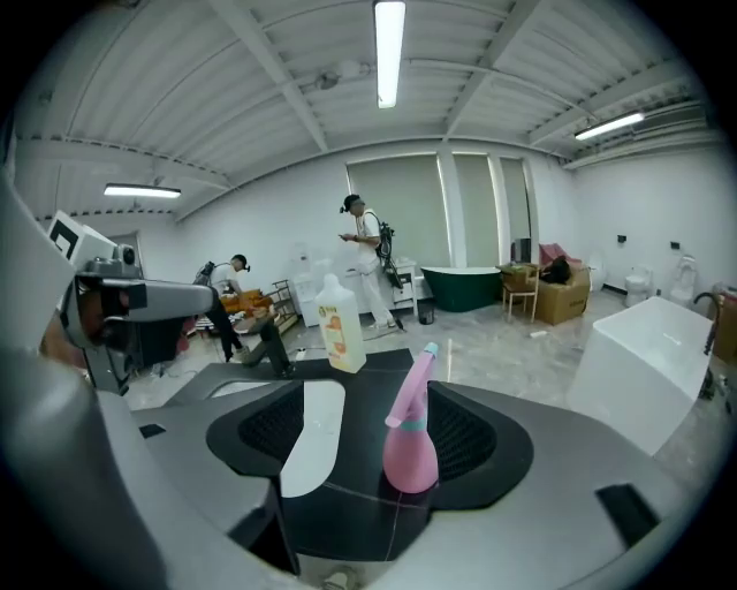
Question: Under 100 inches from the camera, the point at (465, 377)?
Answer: yes

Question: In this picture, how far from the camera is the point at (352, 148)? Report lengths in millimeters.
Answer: Seen from the camera, the point at (352, 148) lies at a depth of 2265 millimeters.

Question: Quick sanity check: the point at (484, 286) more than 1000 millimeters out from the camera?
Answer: yes

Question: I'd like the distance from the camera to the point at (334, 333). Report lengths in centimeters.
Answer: The depth of the point at (334, 333) is 41.4 centimeters.

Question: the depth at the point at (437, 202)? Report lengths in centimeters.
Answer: The estimated depth of the point at (437, 202) from the camera is 251.5 centimeters.

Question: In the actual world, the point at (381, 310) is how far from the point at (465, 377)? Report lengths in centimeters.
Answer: The straight-line distance between the point at (381, 310) and the point at (465, 377) is 123.2 centimeters.

